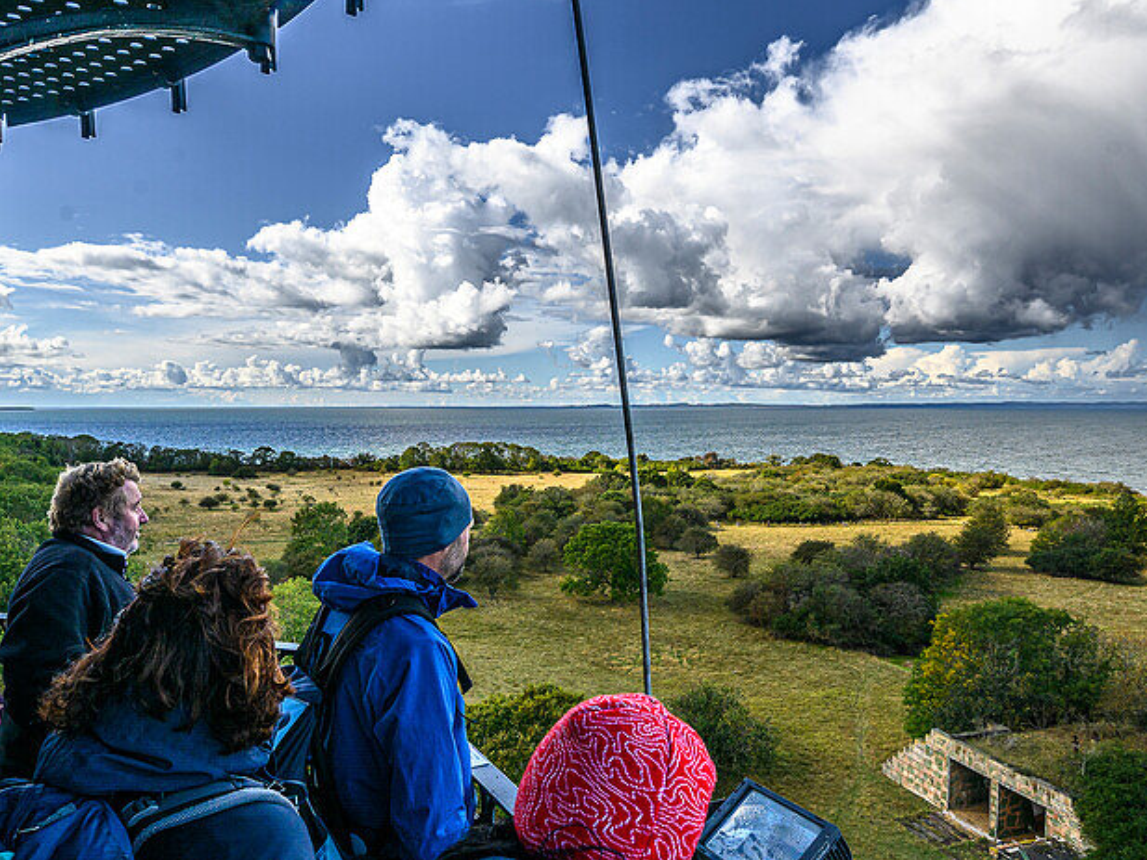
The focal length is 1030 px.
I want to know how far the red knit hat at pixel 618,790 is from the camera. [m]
roughly 1.12 m

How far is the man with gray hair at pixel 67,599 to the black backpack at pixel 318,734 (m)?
roughly 0.69 m

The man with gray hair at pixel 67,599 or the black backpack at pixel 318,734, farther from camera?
the man with gray hair

